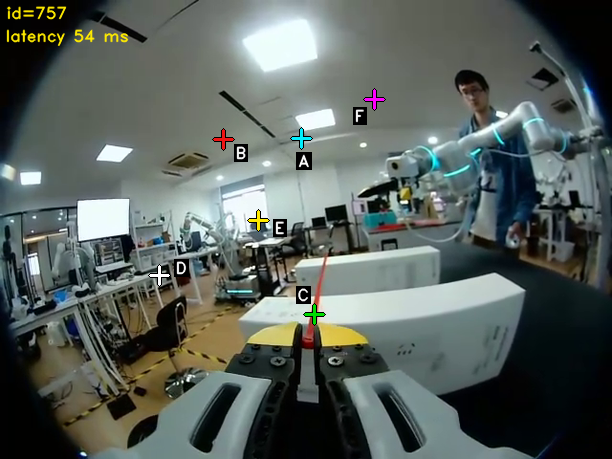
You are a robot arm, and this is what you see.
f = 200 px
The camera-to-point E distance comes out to 5.38m.
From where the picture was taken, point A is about 3.69m away.
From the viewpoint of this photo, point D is 3.40m away.
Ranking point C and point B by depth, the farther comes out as point B.
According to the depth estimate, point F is 2.47m from the camera.
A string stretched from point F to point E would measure 4.11m.
